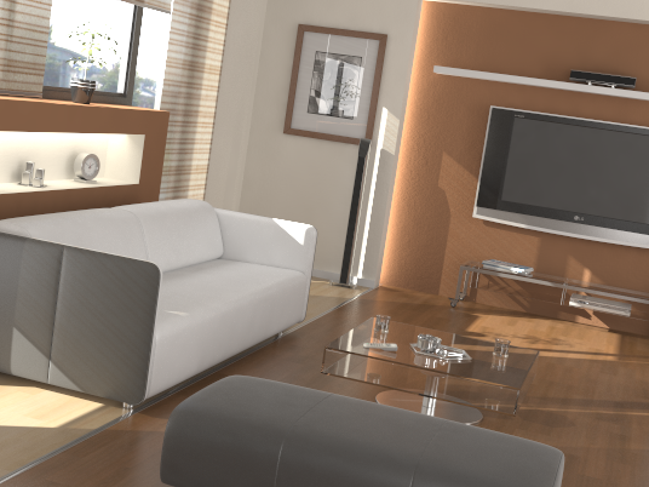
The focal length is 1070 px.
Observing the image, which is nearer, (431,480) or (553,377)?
(431,480)

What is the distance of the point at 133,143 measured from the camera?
6754mm

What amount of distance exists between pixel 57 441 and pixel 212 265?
7.66 feet

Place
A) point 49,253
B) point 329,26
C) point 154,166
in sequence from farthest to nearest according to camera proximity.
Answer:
1. point 329,26
2. point 154,166
3. point 49,253

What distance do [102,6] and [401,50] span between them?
104 inches

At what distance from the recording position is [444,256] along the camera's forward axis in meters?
8.66

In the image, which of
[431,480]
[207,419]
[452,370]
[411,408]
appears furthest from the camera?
[411,408]

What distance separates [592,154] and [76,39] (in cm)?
398

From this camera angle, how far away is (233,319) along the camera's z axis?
533cm

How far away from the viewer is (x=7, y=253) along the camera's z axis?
15.1ft

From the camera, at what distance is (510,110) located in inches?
328

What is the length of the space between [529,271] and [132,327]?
4.50 m

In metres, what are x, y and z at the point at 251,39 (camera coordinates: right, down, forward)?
(-0.58, -1.61, 8.45)

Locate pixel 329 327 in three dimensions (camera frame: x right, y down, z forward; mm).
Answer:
(33, 535, 6846)

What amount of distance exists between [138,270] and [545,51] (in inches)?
191

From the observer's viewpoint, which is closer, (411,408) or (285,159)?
(411,408)

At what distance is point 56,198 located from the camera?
5825 millimetres

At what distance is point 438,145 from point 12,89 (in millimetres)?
4071

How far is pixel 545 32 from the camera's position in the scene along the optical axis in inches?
326

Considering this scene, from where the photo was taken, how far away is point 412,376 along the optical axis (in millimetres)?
5160

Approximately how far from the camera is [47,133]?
20.0 ft

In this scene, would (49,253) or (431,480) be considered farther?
(49,253)

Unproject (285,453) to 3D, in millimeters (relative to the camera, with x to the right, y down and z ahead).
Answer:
(-128, 680, 3489)
